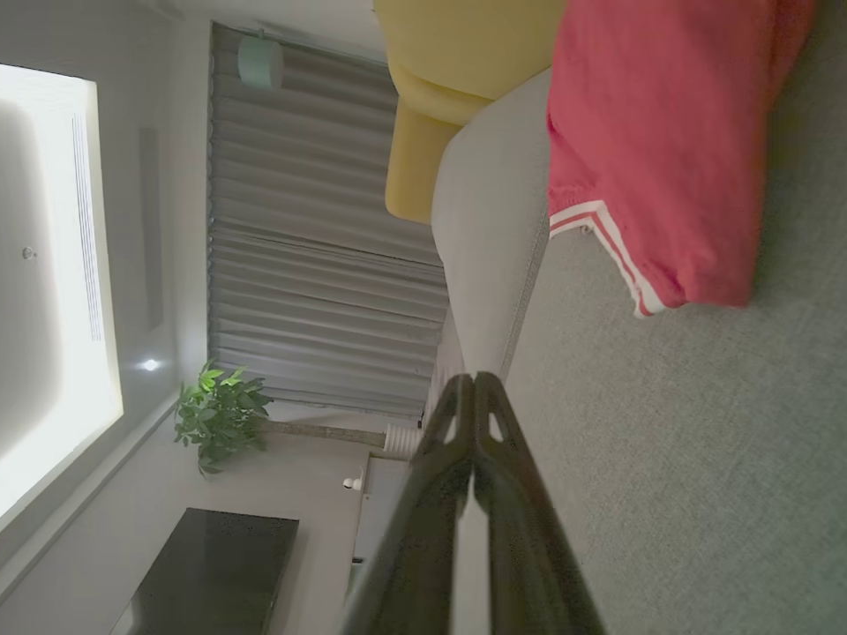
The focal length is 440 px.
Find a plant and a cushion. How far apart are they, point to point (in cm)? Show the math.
Plant: pixel (223, 413), depth: about 319.4 cm
Cushion: pixel (663, 98), depth: about 15.0 cm
Difference in the image plane: about 195.5 cm
Depth difference = 319.4 - 15.0 = 304.4 cm
Total distance = sqrt(difference in the image plane^2 + depth difference^2) = sqrt(195.5^2 + 304.4^2) = 361.8 cm
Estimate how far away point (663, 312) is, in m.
0.197
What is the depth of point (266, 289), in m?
3.714
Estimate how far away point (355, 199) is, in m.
3.466
